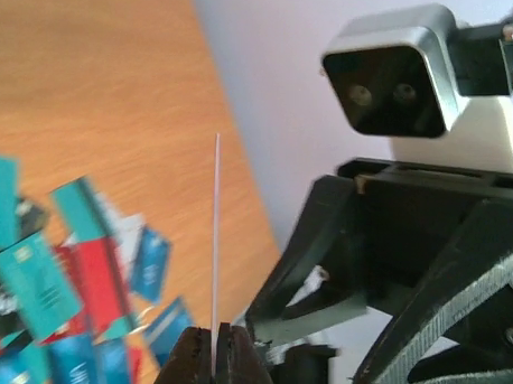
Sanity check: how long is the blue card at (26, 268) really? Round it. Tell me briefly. About 8 centimeters.
